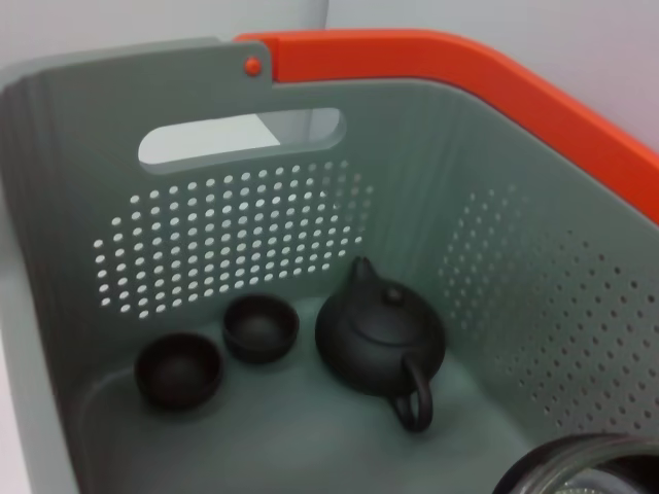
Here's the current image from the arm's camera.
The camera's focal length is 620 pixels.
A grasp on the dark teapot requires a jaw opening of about 8.1 cm.
